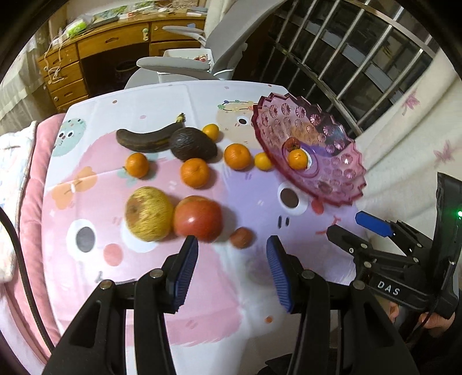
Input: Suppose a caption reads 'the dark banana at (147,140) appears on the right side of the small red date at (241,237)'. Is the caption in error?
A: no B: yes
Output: B
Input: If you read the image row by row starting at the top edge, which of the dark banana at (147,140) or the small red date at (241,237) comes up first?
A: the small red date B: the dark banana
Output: B
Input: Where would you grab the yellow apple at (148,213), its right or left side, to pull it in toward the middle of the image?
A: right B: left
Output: A
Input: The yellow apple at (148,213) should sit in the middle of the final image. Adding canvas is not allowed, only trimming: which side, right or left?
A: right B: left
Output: A
